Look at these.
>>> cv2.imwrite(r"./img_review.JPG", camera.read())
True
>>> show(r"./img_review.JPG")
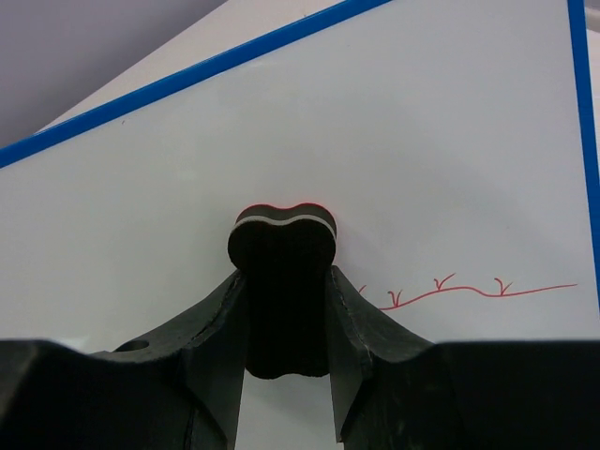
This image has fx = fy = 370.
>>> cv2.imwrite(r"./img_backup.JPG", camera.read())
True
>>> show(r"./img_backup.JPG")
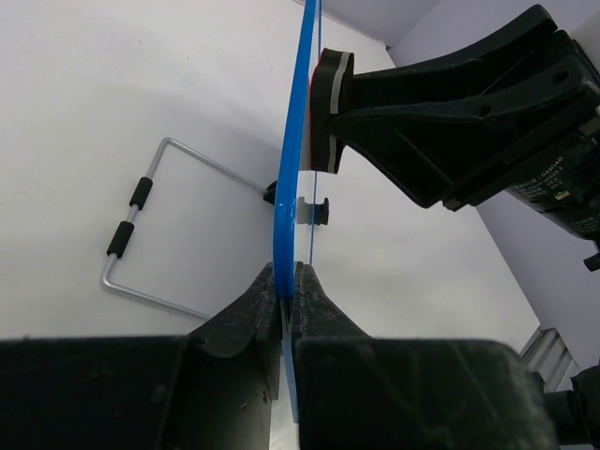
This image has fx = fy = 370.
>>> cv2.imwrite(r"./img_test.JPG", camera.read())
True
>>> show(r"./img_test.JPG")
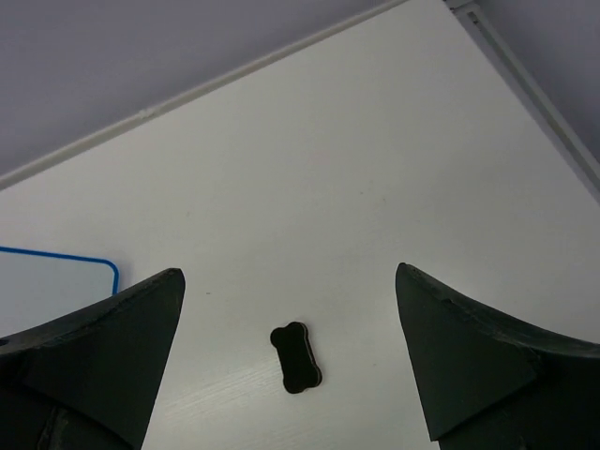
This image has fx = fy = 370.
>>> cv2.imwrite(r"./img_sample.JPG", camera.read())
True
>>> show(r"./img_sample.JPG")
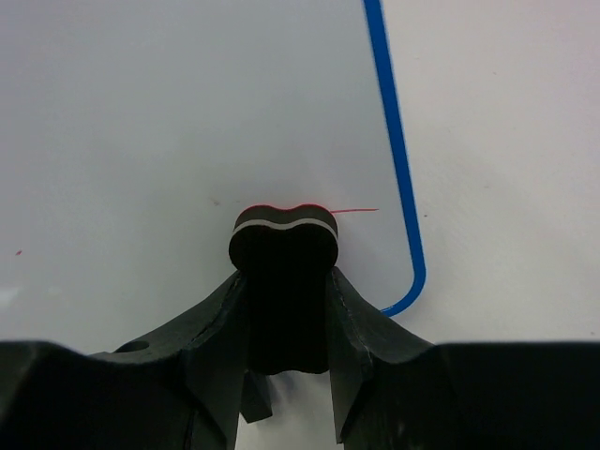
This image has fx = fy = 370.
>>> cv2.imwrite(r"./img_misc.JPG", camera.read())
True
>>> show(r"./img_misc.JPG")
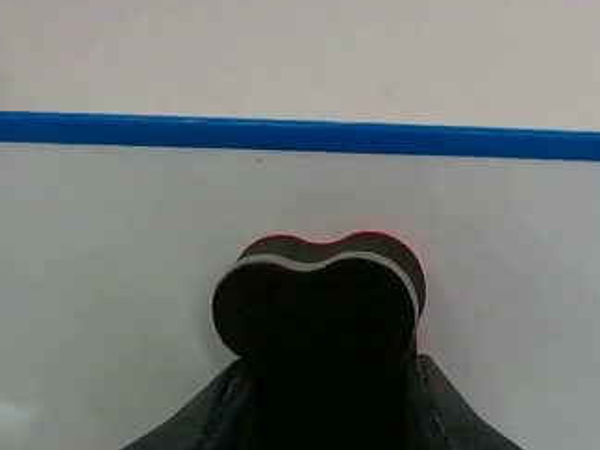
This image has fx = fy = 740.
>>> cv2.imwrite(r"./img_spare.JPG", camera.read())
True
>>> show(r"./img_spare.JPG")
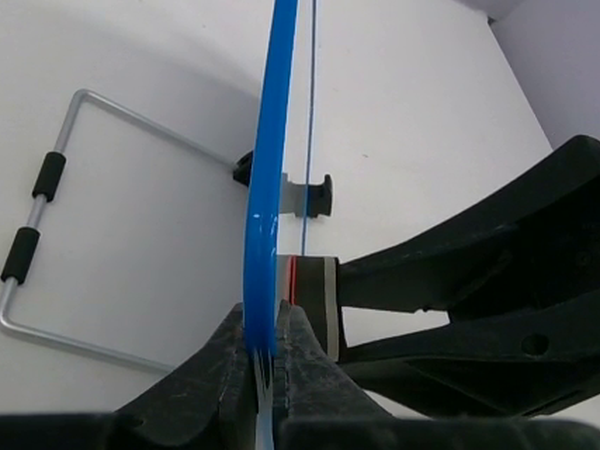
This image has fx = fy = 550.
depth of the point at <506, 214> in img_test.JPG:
411 millimetres.
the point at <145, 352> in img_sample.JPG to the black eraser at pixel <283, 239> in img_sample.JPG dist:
68 millimetres.
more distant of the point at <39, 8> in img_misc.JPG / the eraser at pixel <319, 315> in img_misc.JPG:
The point at <39, 8> in img_misc.JPG.
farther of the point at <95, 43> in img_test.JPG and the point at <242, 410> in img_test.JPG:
The point at <95, 43> in img_test.JPG.
